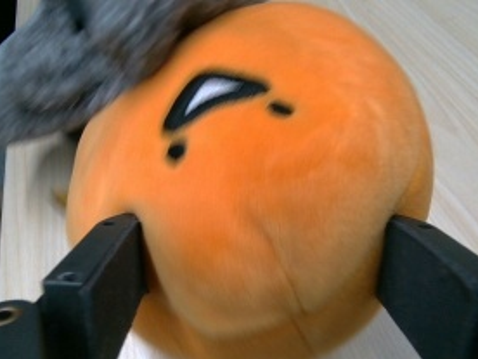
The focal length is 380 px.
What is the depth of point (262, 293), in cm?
8.2
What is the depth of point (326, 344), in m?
0.093
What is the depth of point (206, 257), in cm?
8.2
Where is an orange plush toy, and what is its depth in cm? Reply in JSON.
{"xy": [260, 151], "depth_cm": 8.4}
